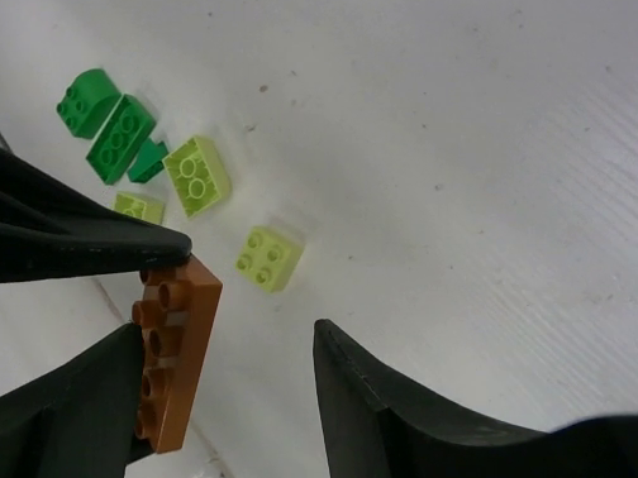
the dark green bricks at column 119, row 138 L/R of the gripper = left
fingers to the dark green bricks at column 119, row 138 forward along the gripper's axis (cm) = 24.2
